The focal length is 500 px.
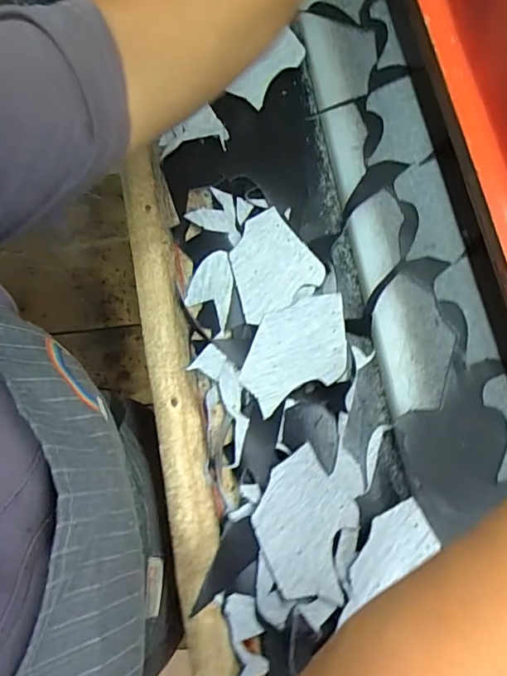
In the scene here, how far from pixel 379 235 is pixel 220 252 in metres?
0.166

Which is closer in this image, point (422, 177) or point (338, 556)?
point (338, 556)

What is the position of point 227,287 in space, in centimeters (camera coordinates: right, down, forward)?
(-2.7, -5.2, 50.7)

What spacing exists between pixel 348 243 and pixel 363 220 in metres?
0.037

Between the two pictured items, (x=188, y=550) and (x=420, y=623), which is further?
(x=188, y=550)

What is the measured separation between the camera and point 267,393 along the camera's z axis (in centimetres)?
48.4

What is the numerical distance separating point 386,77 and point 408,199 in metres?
0.151

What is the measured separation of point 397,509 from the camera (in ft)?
1.459

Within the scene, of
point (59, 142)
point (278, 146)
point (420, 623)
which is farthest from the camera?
point (278, 146)

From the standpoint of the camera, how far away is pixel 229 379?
1.597ft

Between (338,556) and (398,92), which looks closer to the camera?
(338,556)

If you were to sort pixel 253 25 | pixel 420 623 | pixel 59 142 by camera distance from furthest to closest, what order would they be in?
pixel 253 25
pixel 59 142
pixel 420 623

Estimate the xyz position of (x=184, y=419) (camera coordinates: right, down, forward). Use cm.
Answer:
(-6.3, 7.5, 45.5)

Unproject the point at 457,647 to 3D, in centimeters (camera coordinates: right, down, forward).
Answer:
(9.3, 14.1, 22.6)

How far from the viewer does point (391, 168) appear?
1.738 feet

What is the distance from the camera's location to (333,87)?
22.20 inches

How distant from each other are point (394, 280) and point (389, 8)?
35.0 centimetres

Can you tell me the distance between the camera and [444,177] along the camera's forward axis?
53.0 cm

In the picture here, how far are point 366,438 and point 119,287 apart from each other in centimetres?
105.7

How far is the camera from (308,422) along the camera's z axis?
1.633 ft

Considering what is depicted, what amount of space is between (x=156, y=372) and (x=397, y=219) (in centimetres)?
29.5

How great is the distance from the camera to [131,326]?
136.8 cm

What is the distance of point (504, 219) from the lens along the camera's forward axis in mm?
437
